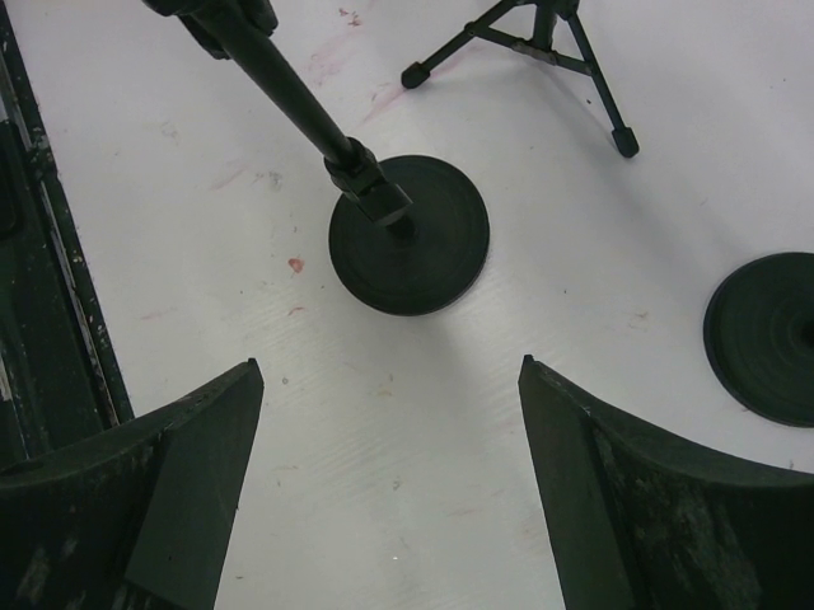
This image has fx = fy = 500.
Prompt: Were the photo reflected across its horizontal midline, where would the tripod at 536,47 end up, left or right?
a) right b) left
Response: a

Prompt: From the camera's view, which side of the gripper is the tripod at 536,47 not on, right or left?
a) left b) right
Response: a

